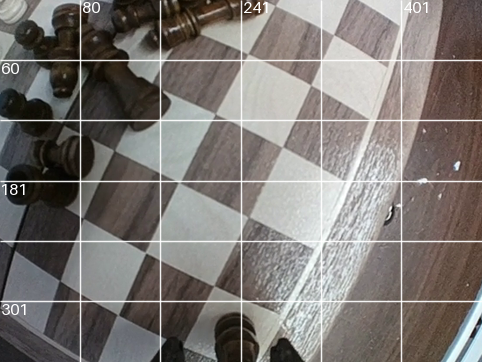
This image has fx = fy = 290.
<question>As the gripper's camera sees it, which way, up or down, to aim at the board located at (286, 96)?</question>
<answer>up</answer>
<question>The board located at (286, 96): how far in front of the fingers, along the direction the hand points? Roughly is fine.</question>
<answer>58 mm</answer>
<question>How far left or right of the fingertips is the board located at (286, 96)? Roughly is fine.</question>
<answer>right 24 mm</answer>
